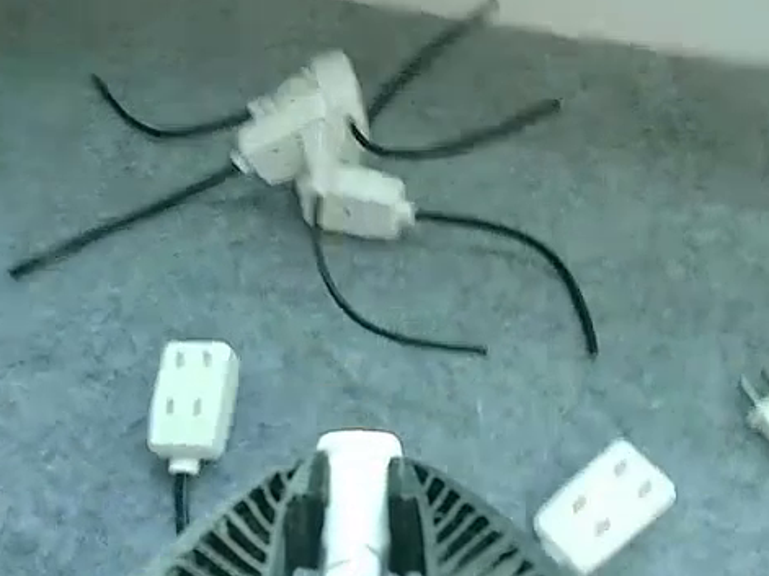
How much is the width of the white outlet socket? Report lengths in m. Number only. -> 0.035
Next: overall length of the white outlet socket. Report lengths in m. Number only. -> 0.056
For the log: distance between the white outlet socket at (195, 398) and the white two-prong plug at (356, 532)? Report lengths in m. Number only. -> 0.211
